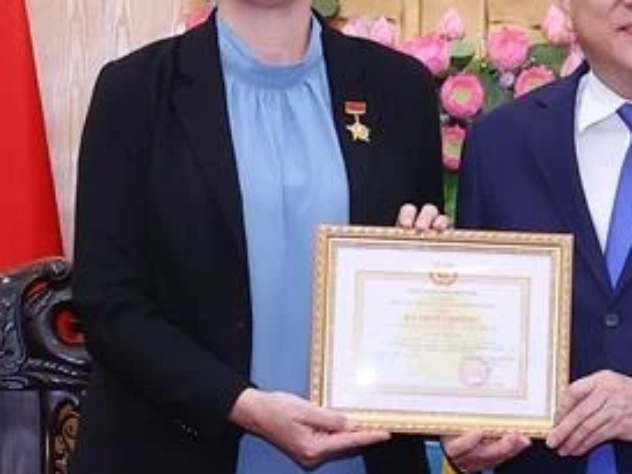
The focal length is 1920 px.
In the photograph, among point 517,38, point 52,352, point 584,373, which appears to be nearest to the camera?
point 584,373

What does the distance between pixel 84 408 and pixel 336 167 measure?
40cm

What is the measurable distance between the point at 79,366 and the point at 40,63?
172 centimetres

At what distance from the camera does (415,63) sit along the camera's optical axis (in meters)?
2.28

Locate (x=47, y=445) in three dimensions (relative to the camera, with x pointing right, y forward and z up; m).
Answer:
(-0.36, 2.65, -0.28)

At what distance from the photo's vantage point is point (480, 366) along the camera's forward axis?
2.05 meters

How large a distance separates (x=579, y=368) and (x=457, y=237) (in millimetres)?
191

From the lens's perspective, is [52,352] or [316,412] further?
[52,352]

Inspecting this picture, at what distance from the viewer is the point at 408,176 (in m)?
2.20

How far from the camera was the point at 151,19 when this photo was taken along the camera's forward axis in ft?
13.9

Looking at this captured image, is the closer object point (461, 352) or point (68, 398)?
point (461, 352)

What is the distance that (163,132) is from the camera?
2.18 meters

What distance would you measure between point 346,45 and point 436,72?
1049mm

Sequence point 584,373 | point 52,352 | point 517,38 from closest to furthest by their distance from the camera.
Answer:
1. point 584,373
2. point 52,352
3. point 517,38

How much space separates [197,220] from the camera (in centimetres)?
214

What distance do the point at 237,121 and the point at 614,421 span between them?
0.56 metres

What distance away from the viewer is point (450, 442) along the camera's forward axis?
6.71ft

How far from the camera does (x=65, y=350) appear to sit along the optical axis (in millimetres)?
2636

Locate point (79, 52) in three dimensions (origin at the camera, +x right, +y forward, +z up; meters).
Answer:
(-0.51, 4.25, 0.41)

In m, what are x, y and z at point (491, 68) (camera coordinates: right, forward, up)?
(0.30, 3.29, 0.29)

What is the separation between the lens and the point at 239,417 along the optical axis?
81.8 inches

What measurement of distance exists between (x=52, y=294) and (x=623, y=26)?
0.97 meters

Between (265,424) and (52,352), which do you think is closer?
(265,424)
